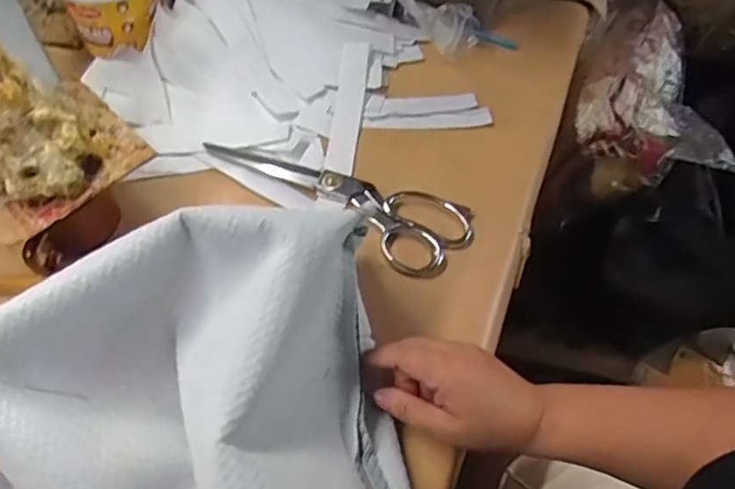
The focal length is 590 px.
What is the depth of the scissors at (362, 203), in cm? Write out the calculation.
Edge pixels: (203, 148), (474, 239)
Real size parallel to the image plane: about 24.6 cm
Size in the image = sqrt((474 - 203)^2 + (239 - 148)^2) = 286 px
Depth = focal length * real size / size in the image = 590 * 24.6 / 286 = 50.7 cm
